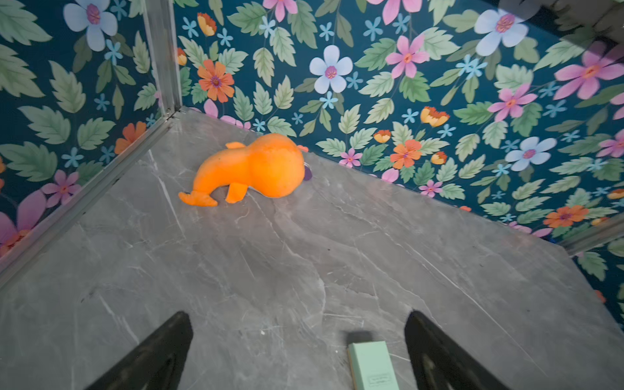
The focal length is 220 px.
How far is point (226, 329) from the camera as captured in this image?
28.3 centimetres

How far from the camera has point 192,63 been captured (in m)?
0.499

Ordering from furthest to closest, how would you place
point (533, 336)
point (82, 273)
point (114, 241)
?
point (533, 336) → point (114, 241) → point (82, 273)

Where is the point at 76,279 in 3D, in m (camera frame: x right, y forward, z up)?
(-0.292, 0.261, -0.098)

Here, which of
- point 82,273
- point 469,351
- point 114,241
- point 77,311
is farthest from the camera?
point 469,351

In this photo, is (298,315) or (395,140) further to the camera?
(395,140)

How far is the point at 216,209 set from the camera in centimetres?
38.6

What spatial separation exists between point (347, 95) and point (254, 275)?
40.4 centimetres

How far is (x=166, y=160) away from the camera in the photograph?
41.4 cm

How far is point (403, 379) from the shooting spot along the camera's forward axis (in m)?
0.317

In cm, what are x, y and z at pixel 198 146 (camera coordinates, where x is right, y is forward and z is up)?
(-24.3, 46.4, 9.7)

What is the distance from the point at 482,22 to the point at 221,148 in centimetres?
53.8

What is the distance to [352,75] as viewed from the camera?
48.1 cm

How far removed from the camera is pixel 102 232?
302 mm

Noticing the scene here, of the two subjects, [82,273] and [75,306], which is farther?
[82,273]

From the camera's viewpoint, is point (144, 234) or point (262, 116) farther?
point (262, 116)

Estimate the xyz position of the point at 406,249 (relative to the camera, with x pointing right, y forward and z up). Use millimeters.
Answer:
(198, 473, -108)

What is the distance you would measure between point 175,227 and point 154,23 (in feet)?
1.302

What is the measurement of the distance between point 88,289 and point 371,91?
0.569 metres

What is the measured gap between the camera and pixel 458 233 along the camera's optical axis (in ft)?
1.848

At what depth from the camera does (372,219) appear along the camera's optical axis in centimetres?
49.5

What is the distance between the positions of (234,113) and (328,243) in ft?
1.271

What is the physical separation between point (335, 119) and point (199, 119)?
12.75 inches
